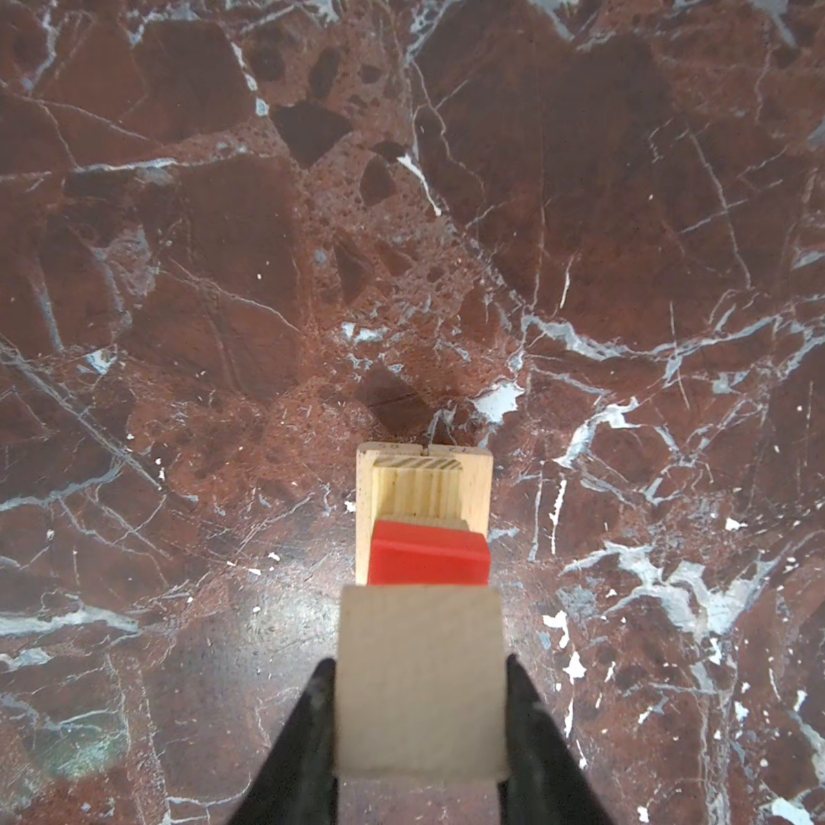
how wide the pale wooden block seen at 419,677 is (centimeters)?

2.9cm.

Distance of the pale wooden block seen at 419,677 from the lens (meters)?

0.081m.

